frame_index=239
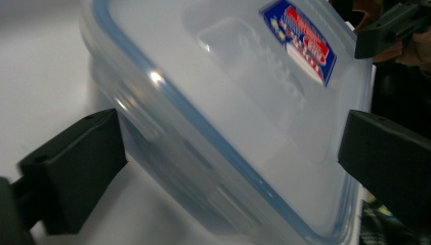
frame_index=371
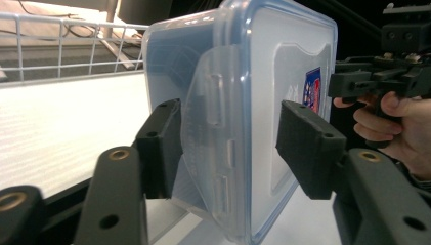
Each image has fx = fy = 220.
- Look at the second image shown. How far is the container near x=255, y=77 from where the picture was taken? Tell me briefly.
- 0.114 m, roughly.
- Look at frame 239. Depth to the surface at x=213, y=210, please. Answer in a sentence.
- I'd estimate 0.112 m.
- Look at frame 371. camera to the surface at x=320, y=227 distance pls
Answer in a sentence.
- It's 0.483 m away.
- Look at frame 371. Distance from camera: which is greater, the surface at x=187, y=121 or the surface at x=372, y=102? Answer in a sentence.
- The surface at x=372, y=102 is further away.
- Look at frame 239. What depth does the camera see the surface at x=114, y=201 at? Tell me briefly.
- 0.103 m from the camera.
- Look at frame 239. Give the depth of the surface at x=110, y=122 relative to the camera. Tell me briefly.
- Estimated at 0.079 m.
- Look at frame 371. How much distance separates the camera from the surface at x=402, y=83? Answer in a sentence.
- It's about 0.207 m away.
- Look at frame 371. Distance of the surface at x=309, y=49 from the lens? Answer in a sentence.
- The surface at x=309, y=49 sits about 0.188 m away.
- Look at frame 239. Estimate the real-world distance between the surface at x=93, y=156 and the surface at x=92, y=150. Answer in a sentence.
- It comes to 0.002 m.
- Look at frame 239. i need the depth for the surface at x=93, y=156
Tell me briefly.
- About 0.071 m from the camera.
